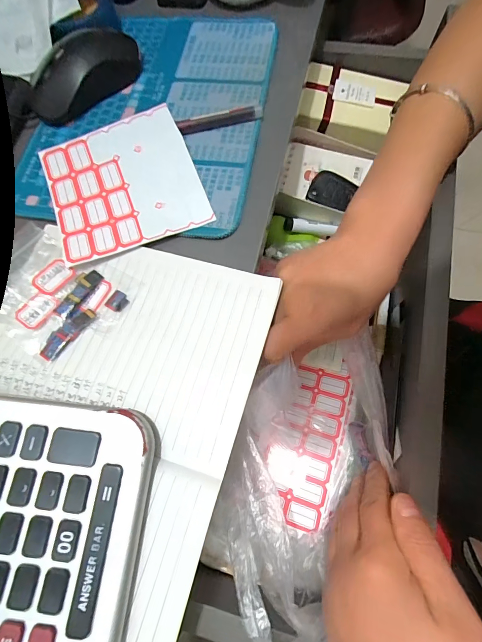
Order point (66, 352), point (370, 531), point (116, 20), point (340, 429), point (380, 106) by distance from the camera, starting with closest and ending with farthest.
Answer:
1. point (370, 531)
2. point (66, 352)
3. point (340, 429)
4. point (116, 20)
5. point (380, 106)

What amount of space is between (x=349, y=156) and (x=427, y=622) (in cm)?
40.7

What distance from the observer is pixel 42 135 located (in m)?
0.295

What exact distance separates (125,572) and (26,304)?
182 mm

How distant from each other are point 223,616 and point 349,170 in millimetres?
437

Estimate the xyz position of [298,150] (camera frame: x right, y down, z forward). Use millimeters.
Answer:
(68, -204, 376)

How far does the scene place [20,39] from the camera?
1.028 ft

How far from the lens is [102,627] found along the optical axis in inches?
6.16

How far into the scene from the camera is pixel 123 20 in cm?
33.5

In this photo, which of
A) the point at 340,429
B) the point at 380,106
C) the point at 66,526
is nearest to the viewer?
the point at 66,526

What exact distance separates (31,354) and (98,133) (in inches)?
7.59

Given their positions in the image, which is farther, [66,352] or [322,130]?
[322,130]

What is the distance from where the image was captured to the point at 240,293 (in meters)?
0.225

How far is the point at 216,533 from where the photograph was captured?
263mm

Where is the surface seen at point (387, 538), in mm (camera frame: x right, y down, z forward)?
(87, 129, 186)

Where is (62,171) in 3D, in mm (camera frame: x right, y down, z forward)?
(-151, -126, 265)

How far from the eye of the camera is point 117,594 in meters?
0.162

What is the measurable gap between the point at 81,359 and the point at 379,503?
223 millimetres

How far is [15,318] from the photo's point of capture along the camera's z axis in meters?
0.223

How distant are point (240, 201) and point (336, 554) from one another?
263 mm

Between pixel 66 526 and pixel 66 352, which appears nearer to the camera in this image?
pixel 66 526

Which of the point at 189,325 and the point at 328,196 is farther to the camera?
the point at 328,196

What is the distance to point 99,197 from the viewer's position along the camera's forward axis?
25.9 cm
